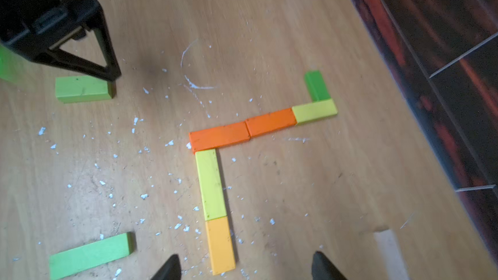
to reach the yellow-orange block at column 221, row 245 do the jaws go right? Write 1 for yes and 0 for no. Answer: 0
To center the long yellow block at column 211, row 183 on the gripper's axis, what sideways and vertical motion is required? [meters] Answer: 0.044m left; 0.067m down.
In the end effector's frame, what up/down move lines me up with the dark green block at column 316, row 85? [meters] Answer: 0.031m up.
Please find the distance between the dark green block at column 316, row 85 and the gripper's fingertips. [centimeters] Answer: 35.1cm.
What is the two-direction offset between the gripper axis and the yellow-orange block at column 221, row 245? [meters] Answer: 0.027m left; 0.121m down.
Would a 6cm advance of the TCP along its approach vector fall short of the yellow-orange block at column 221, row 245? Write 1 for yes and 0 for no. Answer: 1
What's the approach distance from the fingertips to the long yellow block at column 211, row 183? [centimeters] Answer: 15.9cm.
